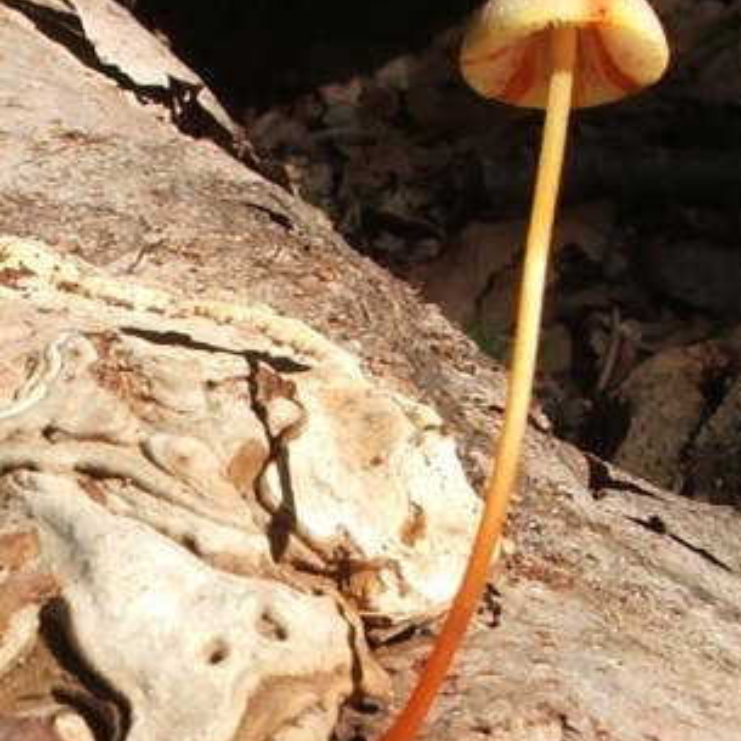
**I want to know how far pixel (239, 436) is from the mushroom @ (557, 74).**
roughly 4.7 cm

**How far is the mushroom cap @ (547, 6) from where the picture was taken?**
roughly 24.4 cm

**Estimate depth: the mushroom stem @ (513, 419).**
roughly 24.4 cm

